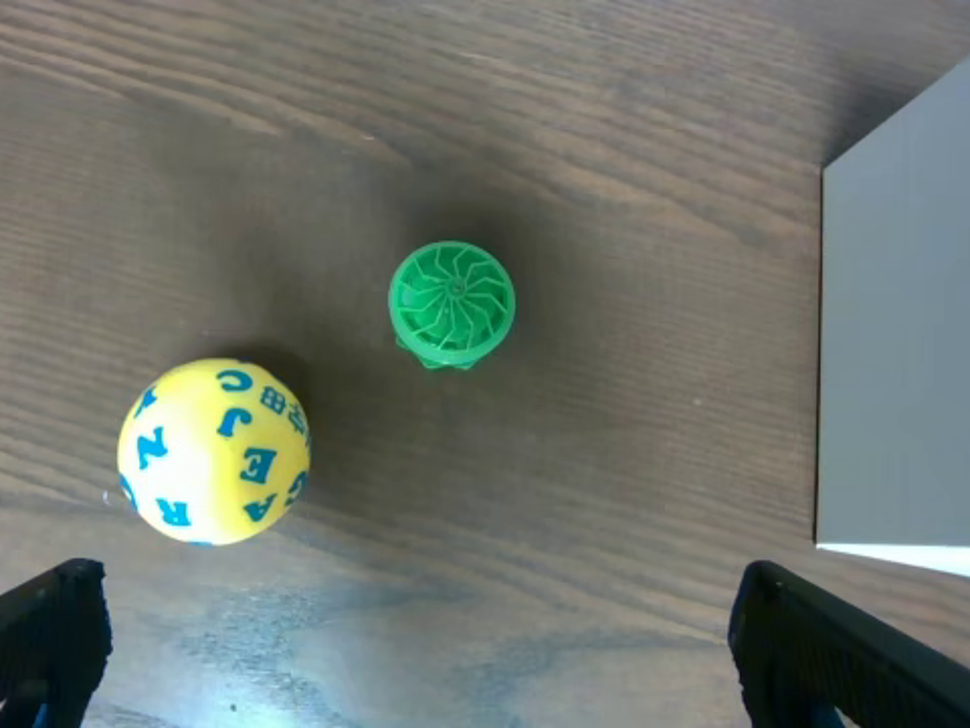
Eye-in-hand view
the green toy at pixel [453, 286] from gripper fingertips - 7.2 inches.
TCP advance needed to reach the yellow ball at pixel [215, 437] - 4.2 inches.
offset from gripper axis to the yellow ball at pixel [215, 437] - Left: 2.4 inches, down: 1.6 inches.
